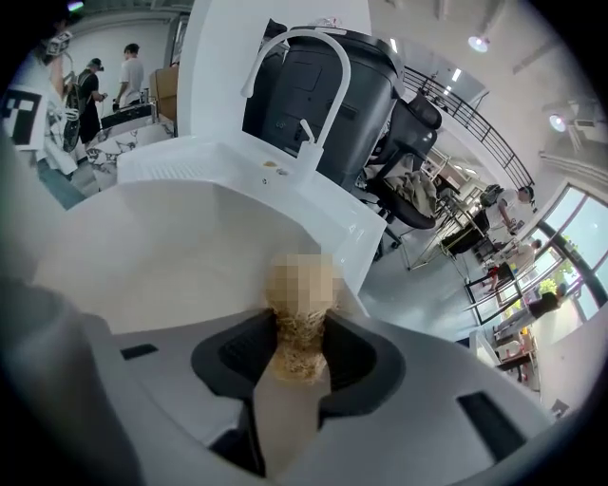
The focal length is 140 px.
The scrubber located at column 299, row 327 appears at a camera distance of 8.4 cm.
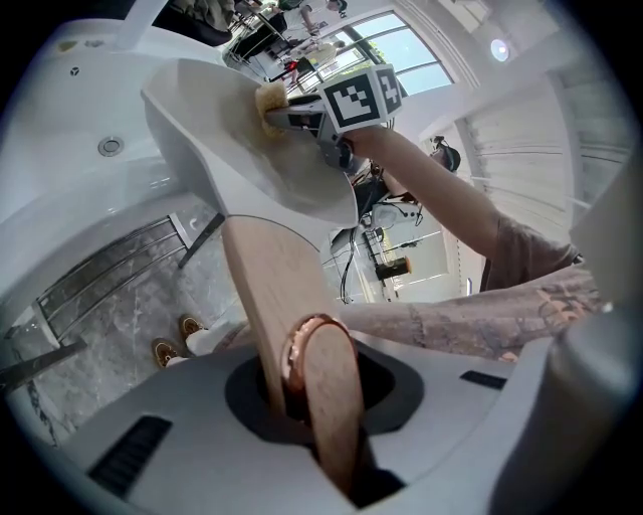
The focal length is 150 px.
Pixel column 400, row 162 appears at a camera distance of 17.9 cm.
